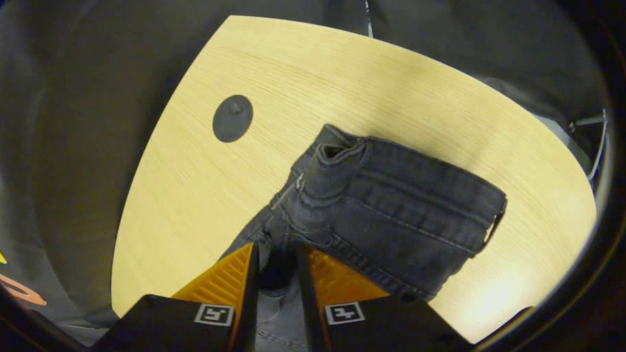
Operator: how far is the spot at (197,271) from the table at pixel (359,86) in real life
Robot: 289mm
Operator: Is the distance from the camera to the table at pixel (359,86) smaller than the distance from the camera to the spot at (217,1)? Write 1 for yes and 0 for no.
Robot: 1
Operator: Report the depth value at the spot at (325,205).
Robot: 156mm
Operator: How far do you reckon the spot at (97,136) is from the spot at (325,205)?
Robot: 322mm
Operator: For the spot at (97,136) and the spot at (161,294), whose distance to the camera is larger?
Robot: The spot at (161,294)
